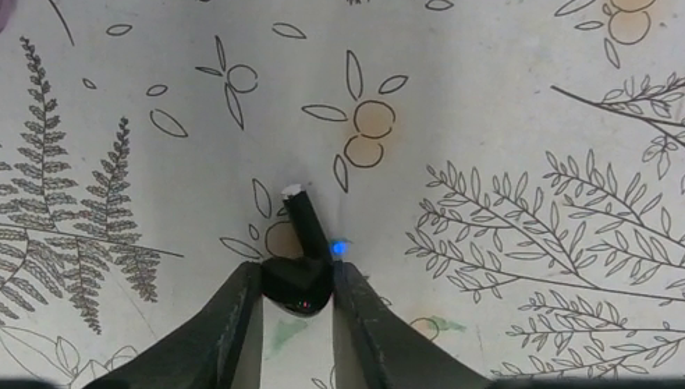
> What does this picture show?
A small glossy black object with a pale tip sits between two dark jaws, in front of a pale surface decorated with line drawings.
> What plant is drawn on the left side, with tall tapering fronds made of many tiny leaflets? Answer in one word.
Fern
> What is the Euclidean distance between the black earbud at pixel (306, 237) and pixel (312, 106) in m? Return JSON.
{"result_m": 0.032}
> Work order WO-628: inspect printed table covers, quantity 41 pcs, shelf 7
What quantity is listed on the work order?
The quantity listed is 41 pcs.
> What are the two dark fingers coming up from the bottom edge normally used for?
Gripping and picking up things
